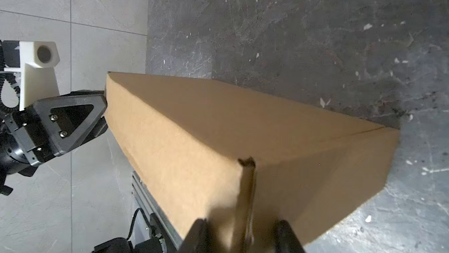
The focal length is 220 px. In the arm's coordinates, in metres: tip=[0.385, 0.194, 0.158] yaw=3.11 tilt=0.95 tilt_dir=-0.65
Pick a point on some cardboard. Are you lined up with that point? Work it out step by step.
Cardboard: pixel (240, 157)
Where the gripper would land, going straight down: (246, 230)
Error right in the image ≈ 0.008 m, after correcting for the viewing angle (in raw pixels, the point is left of the landing spot)
Error up in the image ≈ 0.031 m
Image right, in the arm's axes = (cos(yaw), sin(yaw)) = (cos(3.11), sin(3.11)) = (-1.000, 0.032)
Image up, in the arm's axes = (-sin(yaw), cos(yaw)) = (-0.032, -1.000)
Move = error right × image right + error up × image up = 0.008 × (-1.000, 0.032) + 0.031 × (-0.032, -1.000) = (-0.009, -0.031) m
New position = tip + move = (0.385, 0.194) + (-0.009, -0.031) = (0.376, 0.163) m
Length of the move = √((-0.009)² + (-0.031)²) = 0.032 m
Lined up (within 0.02 m)? 0.032 ≥ 0.02, so no
